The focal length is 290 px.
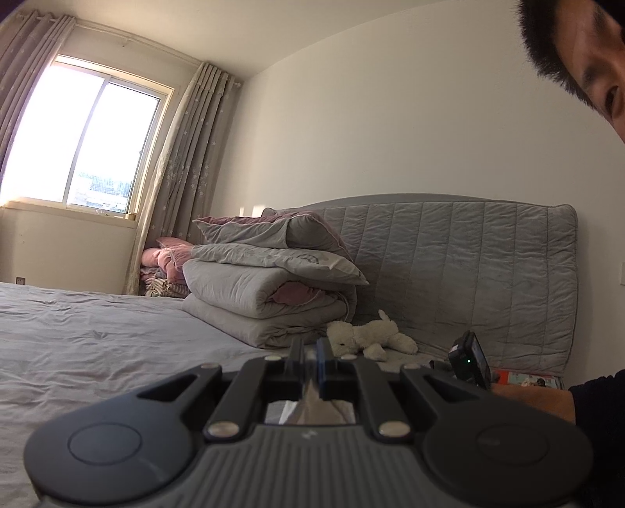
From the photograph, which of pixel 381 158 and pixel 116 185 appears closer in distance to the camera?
pixel 381 158

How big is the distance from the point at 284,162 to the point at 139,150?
1.491 m

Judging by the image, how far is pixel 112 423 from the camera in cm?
5.3

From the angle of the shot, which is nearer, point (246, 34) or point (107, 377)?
point (107, 377)

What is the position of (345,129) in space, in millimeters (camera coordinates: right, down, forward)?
(225, -885, 1606)

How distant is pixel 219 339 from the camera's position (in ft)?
2.857

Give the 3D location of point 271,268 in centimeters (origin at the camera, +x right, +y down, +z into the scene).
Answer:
(-12.3, -2.2, 96.5)

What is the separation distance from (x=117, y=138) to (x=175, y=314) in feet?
6.730

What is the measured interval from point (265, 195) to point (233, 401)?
82.44 inches

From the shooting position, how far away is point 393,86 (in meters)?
1.380

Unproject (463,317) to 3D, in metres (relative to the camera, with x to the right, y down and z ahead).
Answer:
(0.561, 0.152, 0.941)

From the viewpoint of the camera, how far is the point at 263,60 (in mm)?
2243

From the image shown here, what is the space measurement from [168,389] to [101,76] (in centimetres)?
308.5

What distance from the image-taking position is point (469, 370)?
12.65 inches

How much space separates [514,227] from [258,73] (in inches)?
109.42

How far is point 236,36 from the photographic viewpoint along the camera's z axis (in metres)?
1.885

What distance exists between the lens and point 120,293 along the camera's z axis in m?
2.080

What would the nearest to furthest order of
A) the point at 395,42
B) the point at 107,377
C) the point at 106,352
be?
the point at 107,377 → the point at 106,352 → the point at 395,42

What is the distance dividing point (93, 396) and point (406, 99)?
1.745 m

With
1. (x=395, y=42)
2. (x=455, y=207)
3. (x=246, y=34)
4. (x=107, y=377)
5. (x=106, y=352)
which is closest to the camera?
(x=107, y=377)

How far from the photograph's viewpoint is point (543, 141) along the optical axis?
82.4 cm

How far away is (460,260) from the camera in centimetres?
101.2

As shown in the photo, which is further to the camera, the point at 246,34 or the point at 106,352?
the point at 246,34
